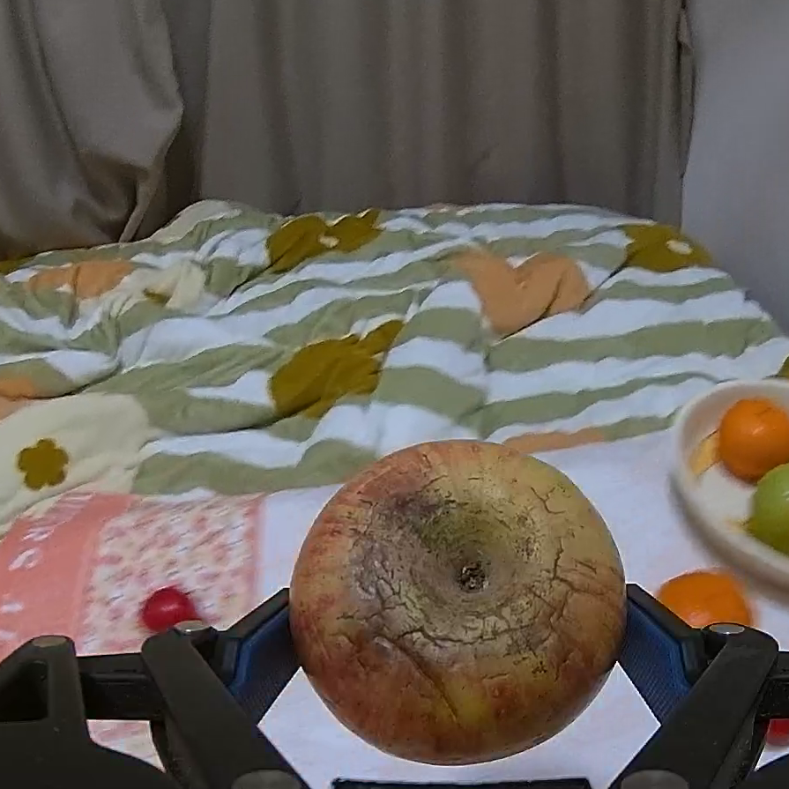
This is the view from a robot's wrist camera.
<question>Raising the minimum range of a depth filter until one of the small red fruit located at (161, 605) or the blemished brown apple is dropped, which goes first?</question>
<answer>the blemished brown apple</answer>
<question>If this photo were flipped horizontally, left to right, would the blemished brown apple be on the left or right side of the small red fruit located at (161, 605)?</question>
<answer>left</answer>
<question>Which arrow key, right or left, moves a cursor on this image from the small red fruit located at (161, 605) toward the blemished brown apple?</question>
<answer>right</answer>
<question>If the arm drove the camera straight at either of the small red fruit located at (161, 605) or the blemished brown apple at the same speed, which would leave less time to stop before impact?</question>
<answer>the blemished brown apple</answer>
